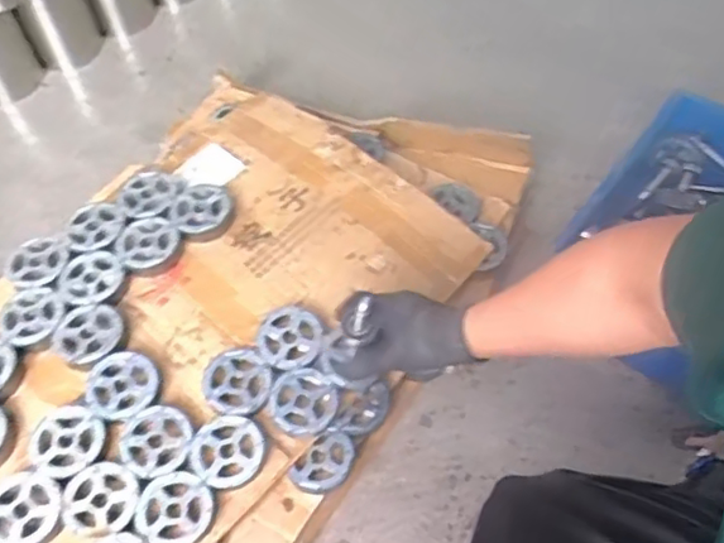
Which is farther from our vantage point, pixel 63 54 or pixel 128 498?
pixel 63 54

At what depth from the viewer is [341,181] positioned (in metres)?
1.02

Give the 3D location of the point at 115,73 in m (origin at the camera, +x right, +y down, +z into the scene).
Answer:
(-0.466, -0.378, 1.424)

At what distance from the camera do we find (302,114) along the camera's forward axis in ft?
3.68

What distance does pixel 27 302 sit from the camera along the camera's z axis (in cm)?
93.1

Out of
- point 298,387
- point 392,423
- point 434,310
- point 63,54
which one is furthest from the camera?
point 63,54

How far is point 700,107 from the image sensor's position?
1.01 meters

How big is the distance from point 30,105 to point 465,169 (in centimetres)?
82.4

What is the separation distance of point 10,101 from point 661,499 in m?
1.30

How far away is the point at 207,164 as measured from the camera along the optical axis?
3.481 ft

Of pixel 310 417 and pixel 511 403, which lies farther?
pixel 511 403

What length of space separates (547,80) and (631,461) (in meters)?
0.99

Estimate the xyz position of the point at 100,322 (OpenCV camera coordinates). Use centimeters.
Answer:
(-31.1, 6.1, 89.8)

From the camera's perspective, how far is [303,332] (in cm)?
89.5

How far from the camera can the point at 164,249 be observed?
3.134ft

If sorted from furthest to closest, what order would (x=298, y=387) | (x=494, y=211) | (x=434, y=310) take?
(x=494, y=211)
(x=298, y=387)
(x=434, y=310)

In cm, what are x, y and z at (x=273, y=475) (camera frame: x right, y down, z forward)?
(-10.0, 23.6, 84.9)

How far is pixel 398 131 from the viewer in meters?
1.14

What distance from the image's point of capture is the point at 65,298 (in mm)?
929

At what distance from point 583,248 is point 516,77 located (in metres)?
0.98

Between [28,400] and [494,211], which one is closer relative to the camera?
[28,400]

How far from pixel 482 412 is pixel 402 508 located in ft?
0.54

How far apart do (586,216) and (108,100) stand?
934 millimetres
